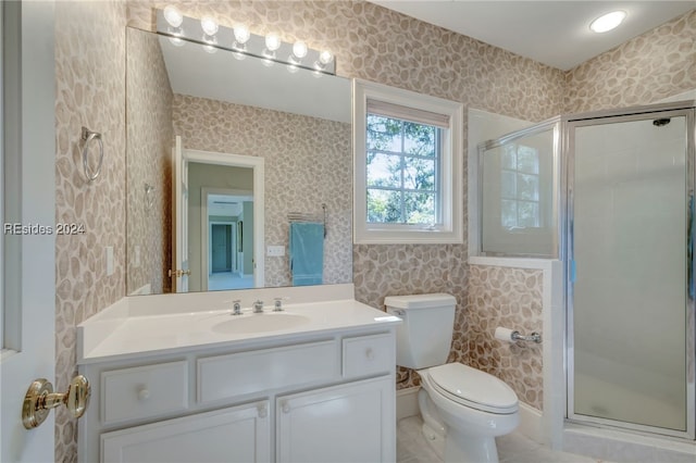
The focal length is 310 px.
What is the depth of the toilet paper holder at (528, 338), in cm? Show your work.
Opposite edges: (511, 336), (541, 338)
True size ~ 17.8 cm
Size in pixels = sqrt((541 - 511)**2 + (338 - 336)**2) = 30 px
Distance = focal length * true size / size in pixels = 310 * 17.8 / 30 = 183.9 cm
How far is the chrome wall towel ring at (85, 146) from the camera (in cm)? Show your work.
Opposite edges: (85, 127), (90, 183)
True size ~ 17.8 cm
Size in pixels = sqrt((90 - 85)**2 + (183 - 127)**2) = 56 px
Distance = focal length * true size / size in pixels = 310 * 17.8 / 56 = 98.5 cm
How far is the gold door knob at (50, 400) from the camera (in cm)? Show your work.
Opposite edges: (22, 407), (90, 390)
True size ~ 10.6 cm
Size in pixels = sqrt((90 - 22)**2 + (407 - 390)**2) = 70 px
Distance = focal length * true size / size in pixels = 310 * 10.6 / 70 = 46.9 cm
